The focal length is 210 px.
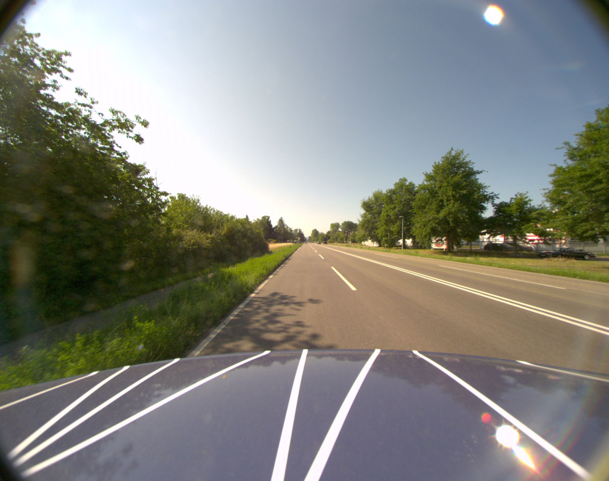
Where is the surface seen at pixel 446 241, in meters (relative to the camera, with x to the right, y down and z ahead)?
(21.98, -0.24, 33.26)

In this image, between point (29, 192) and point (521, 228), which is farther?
point (521, 228)

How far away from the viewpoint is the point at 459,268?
12.5 m

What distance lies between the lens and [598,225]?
1135 centimetres

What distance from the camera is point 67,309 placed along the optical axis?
5.03 m

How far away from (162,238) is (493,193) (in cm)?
3819

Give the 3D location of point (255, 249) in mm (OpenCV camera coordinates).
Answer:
(-6175, 818, 26261)

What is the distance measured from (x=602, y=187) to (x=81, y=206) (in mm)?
21519

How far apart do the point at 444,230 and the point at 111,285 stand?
36529 mm

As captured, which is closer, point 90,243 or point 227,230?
point 90,243

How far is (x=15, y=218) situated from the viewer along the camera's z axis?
4.88 meters

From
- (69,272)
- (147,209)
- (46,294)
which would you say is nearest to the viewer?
(46,294)

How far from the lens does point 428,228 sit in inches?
1105

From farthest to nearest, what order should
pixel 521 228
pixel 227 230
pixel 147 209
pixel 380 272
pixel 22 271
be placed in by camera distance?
pixel 521 228
pixel 227 230
pixel 380 272
pixel 147 209
pixel 22 271

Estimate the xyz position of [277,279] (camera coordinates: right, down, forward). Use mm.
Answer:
(-1265, 1615, 9567)

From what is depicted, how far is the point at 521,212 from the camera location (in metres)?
26.5

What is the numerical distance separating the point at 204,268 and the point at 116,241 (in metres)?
6.02

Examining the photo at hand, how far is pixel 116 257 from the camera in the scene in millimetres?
6467

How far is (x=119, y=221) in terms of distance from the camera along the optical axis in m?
8.59

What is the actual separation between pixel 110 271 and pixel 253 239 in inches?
770

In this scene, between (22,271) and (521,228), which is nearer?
(22,271)

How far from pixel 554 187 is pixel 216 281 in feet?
72.4

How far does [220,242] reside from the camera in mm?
16580
